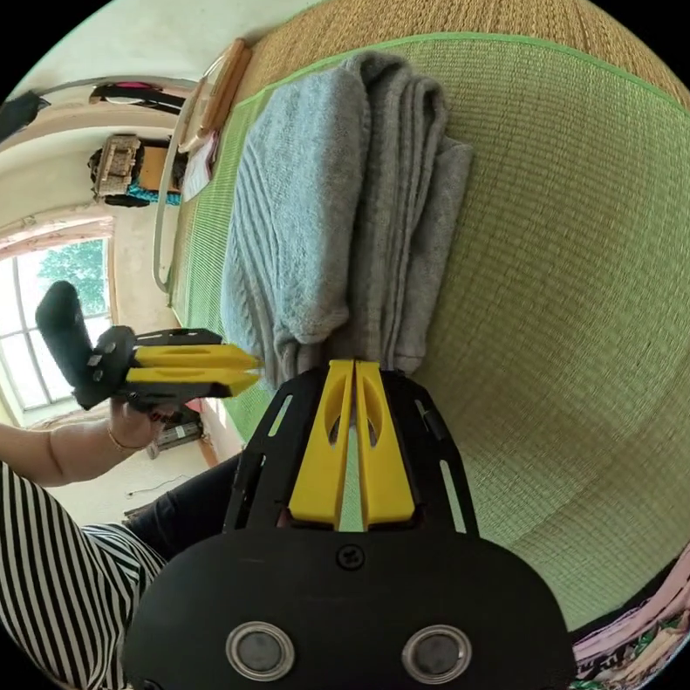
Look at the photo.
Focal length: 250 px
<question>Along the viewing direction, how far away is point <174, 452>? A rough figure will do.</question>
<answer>126 in</answer>
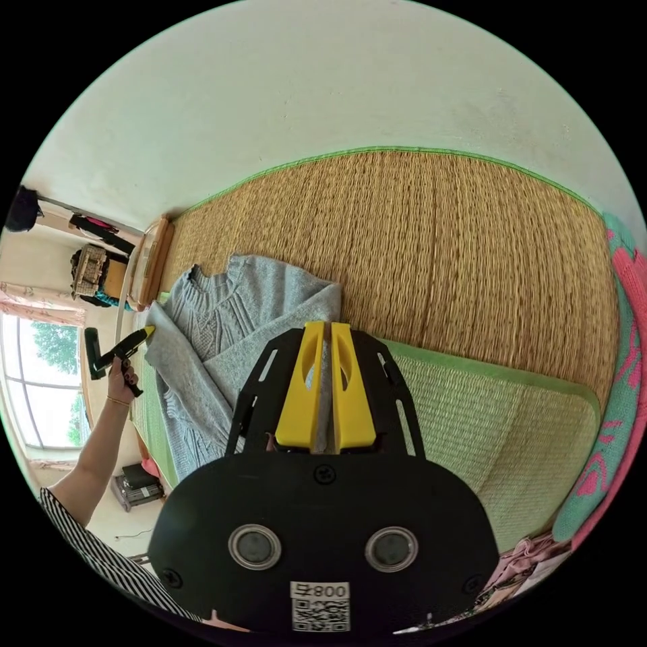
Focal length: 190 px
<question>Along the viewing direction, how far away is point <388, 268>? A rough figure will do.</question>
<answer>8 in</answer>
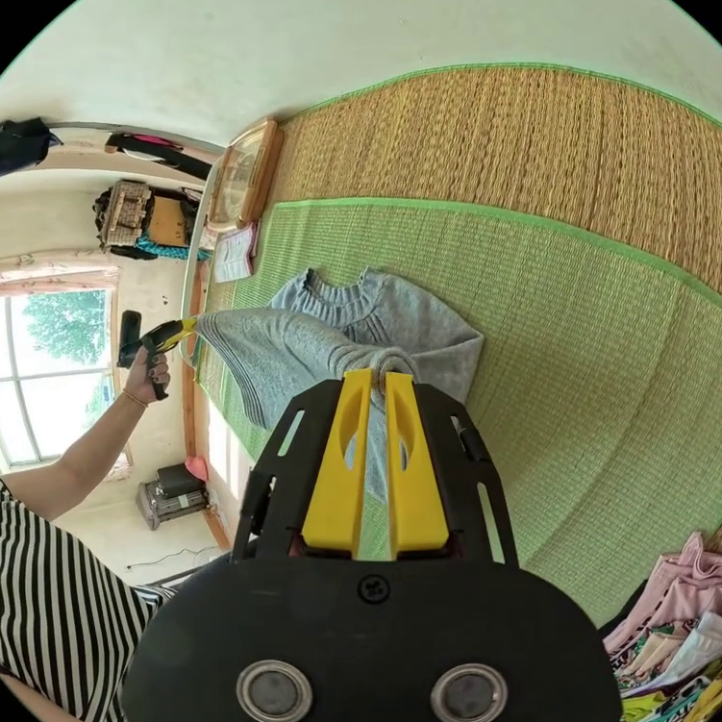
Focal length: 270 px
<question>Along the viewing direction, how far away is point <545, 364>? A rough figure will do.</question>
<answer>11 in</answer>
